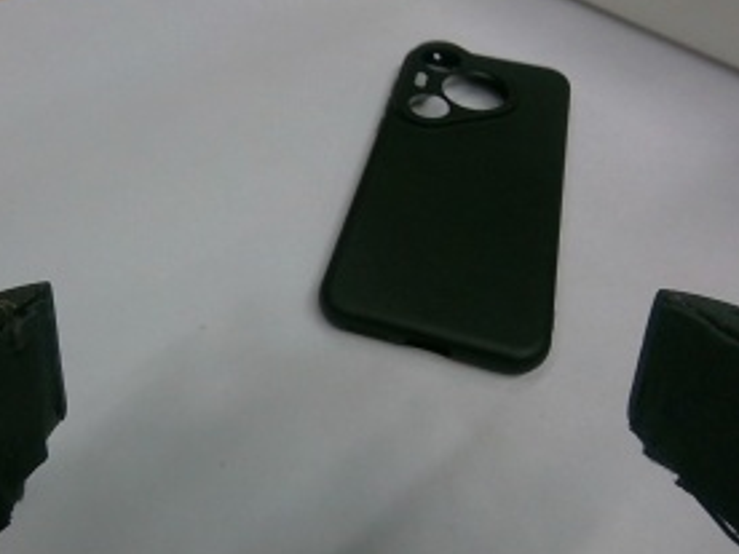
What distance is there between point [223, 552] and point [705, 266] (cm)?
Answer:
~19.8 centimetres
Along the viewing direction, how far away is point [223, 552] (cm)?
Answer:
~15.1 centimetres
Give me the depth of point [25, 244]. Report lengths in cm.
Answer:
~20.2 centimetres
